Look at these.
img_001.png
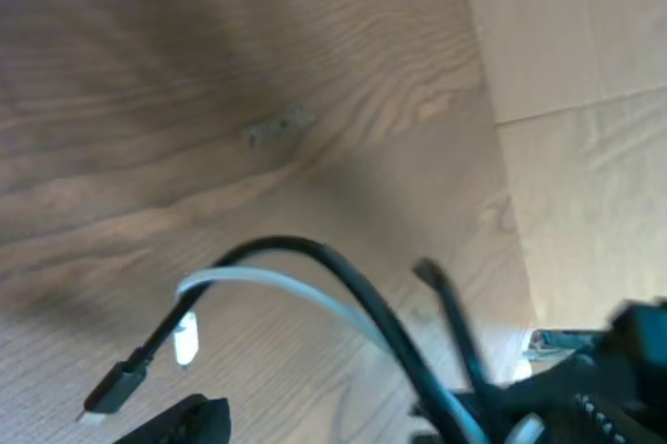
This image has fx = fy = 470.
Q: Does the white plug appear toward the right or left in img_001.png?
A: left
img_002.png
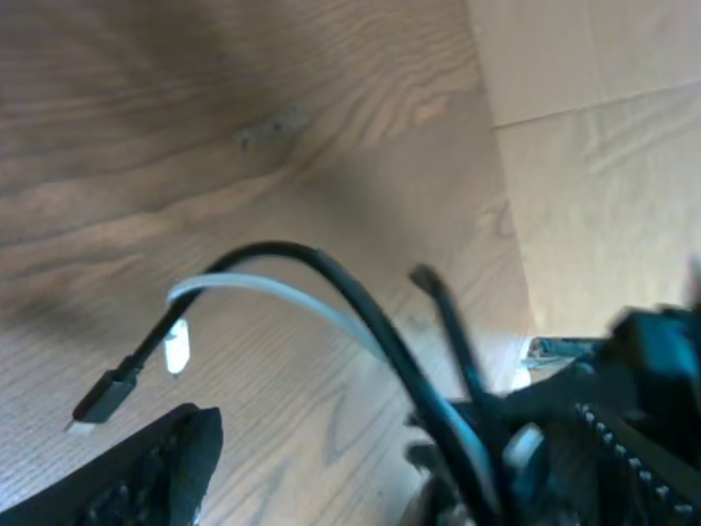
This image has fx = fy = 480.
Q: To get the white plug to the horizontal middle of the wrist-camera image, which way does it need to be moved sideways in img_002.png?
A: right
